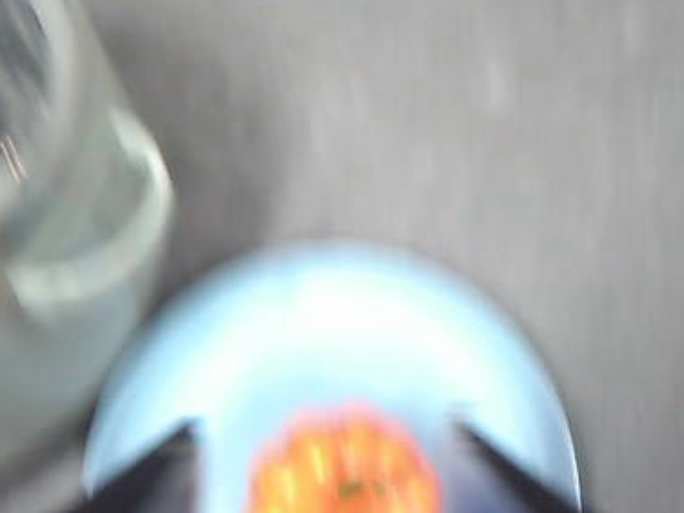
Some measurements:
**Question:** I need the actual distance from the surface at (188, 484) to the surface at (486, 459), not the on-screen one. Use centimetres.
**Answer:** 4.1 centimetres

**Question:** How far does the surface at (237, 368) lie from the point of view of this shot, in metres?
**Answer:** 0.378 metres

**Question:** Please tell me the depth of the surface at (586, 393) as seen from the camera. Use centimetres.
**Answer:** 37.1 centimetres

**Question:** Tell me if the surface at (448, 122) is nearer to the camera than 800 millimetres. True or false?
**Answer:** true

